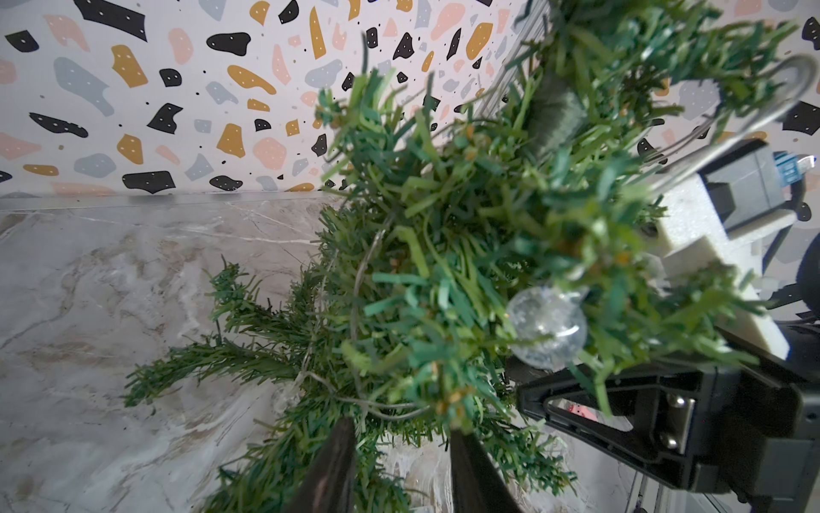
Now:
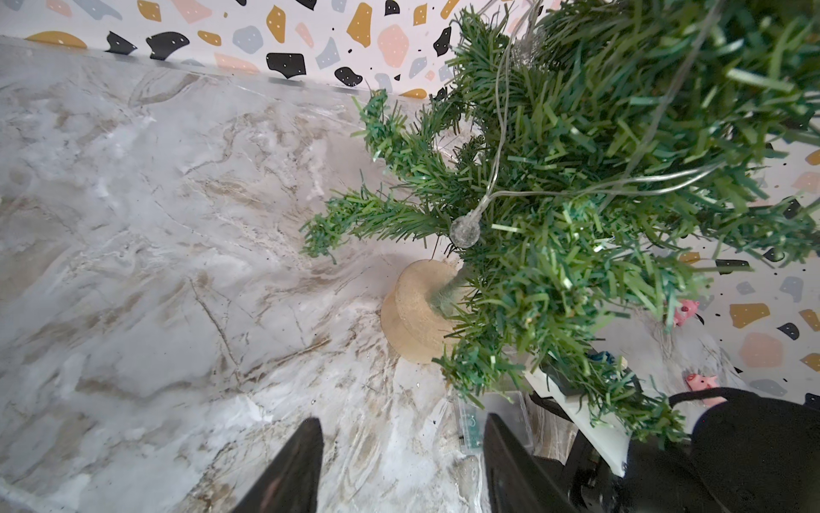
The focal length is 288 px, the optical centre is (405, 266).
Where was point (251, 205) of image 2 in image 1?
[101, 365]
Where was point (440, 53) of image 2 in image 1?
[319, 154]
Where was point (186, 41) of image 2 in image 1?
[7, 176]
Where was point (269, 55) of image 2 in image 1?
[126, 176]
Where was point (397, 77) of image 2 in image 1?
[281, 177]
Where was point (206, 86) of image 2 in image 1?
[36, 226]
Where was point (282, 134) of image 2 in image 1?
[144, 265]
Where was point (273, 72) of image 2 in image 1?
[134, 190]
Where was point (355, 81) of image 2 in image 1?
[235, 186]
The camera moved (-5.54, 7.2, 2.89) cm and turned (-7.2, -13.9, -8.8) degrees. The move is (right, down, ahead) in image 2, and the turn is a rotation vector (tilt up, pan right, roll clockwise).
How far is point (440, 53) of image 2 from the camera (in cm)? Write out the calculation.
Same point in image 1: (319, 154)
Lens distortion: small, but non-square pixels can throw off triangulation
Estimated depth ≈ 51.6 cm
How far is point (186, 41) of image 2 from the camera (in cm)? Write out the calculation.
Same point in image 1: (7, 176)
Lens distortion: small, but non-square pixels can throw off triangulation
Estimated depth ≈ 38.2 cm
